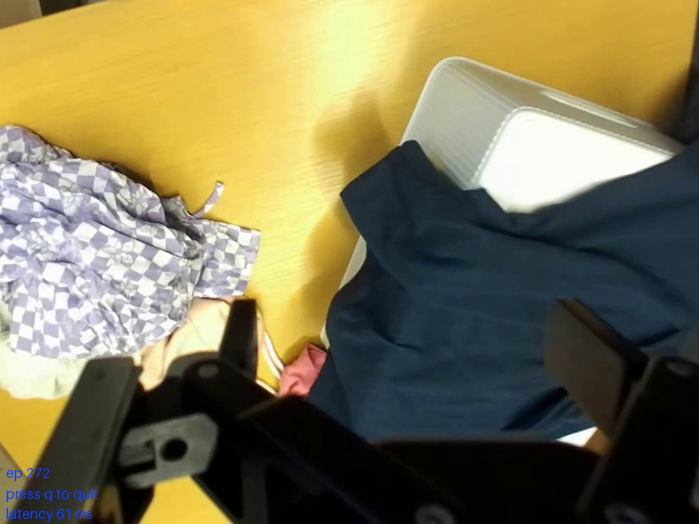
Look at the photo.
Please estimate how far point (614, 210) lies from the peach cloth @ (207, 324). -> Straight line: 42.5 centimetres.
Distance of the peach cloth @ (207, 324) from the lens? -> About 60.7 centimetres from the camera.
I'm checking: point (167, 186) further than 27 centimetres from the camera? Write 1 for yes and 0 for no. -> 1
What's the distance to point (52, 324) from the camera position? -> The camera is 49.7 centimetres from point (52, 324).
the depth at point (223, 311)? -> Looks like 60.7 centimetres.
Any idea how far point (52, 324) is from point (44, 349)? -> Estimated: 3.2 centimetres.
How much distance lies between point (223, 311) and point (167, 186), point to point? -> Estimated: 15.5 centimetres.
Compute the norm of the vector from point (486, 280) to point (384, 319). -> About 9.6 centimetres, straight-line.
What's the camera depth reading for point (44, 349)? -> 50.9 centimetres, roughly.
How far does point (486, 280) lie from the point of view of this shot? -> Around 45.0 centimetres.
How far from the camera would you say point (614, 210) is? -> Somewhere near 45.4 centimetres.
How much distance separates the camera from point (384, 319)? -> 48.6 centimetres, roughly.
